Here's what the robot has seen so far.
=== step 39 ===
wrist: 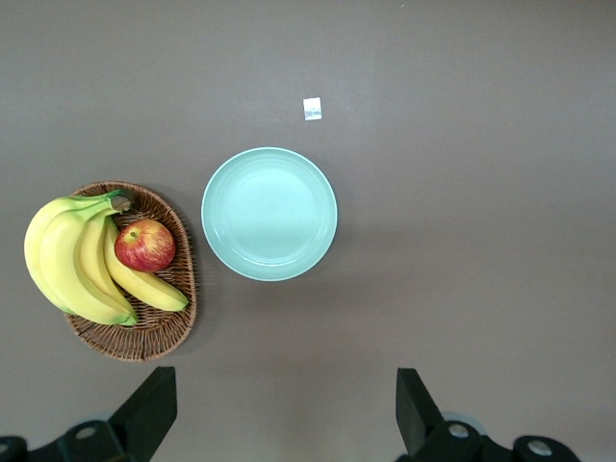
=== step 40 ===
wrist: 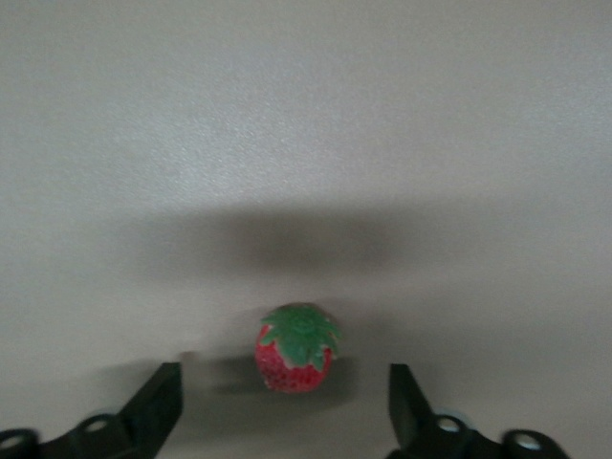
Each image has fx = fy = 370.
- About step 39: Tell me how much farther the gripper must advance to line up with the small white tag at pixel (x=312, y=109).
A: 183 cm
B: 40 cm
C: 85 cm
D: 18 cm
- B: 40 cm
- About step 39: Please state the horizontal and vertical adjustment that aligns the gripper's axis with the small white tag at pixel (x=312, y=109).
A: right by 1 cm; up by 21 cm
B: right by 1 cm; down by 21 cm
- A: right by 1 cm; up by 21 cm
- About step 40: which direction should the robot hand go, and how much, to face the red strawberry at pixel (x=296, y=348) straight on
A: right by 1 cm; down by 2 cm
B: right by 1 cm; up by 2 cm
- B: right by 1 cm; up by 2 cm
